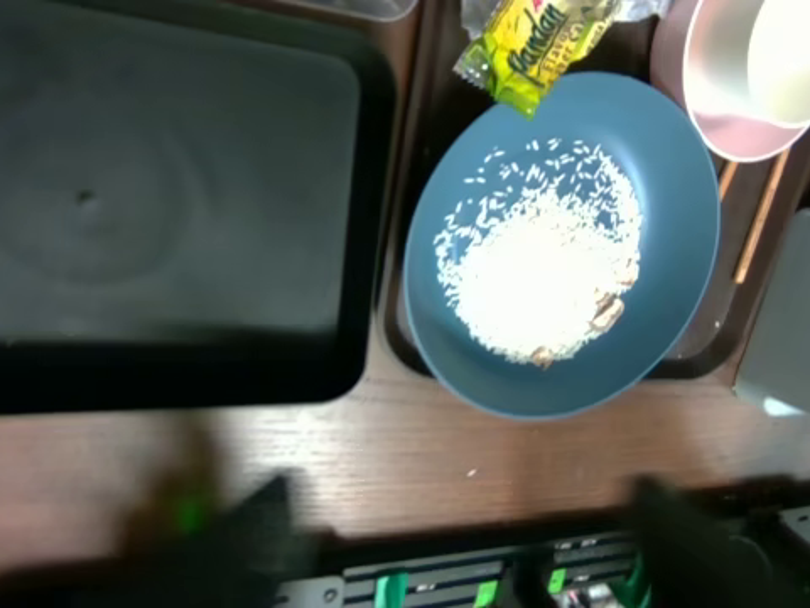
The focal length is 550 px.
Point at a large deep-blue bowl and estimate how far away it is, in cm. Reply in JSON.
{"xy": [603, 108], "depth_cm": 30.2}
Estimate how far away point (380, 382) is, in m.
0.347
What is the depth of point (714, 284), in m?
0.417
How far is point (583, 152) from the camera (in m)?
0.331
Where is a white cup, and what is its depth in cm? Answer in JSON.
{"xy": [783, 48], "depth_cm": 26.3}
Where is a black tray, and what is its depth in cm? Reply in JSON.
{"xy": [157, 134], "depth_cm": 25.6}
